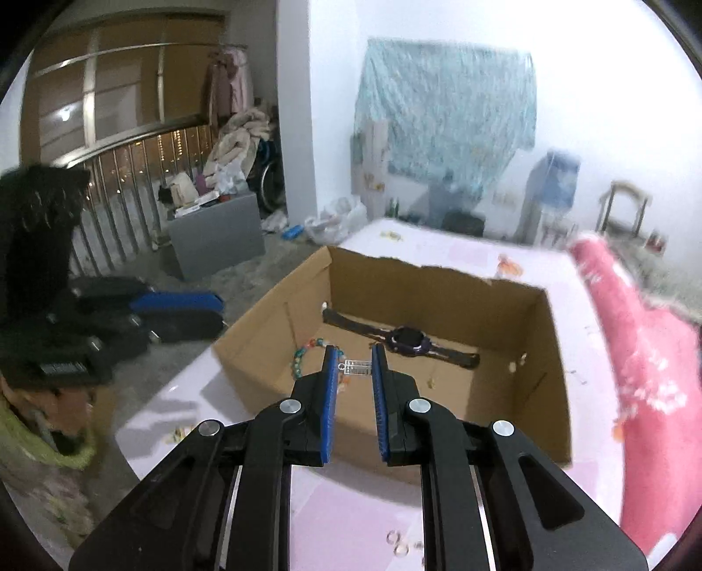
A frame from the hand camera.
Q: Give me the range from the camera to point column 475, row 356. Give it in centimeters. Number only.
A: 32.5
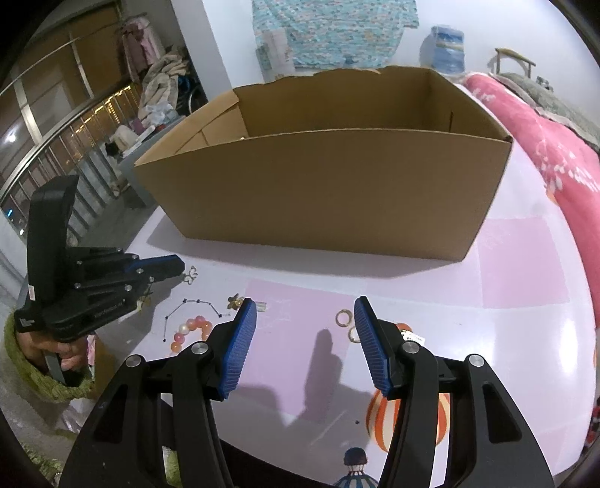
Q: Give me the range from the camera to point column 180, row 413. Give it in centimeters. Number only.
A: 4.4
